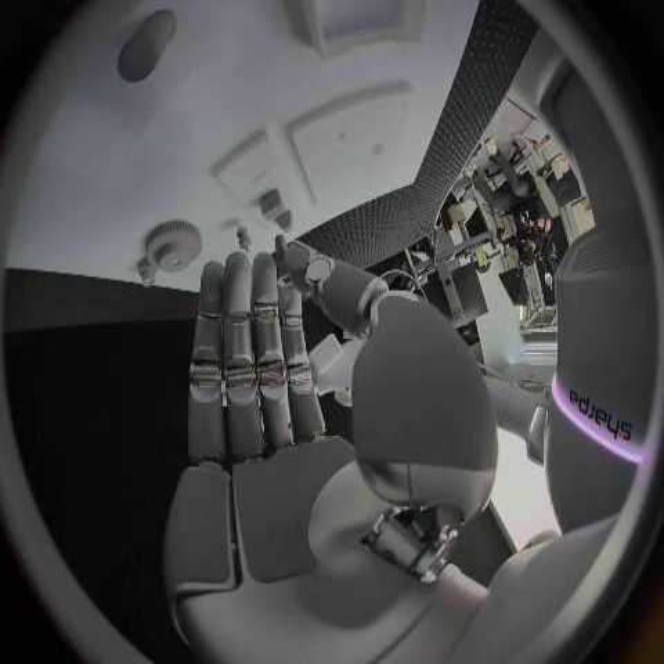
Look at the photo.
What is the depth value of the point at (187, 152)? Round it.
8 centimeters.
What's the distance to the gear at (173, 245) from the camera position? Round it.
14 centimeters.
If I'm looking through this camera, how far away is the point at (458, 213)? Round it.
100 centimeters.
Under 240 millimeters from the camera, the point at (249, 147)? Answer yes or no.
Yes.
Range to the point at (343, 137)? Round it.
13 centimeters.
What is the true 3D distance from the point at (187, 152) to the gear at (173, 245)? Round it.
8 centimeters.
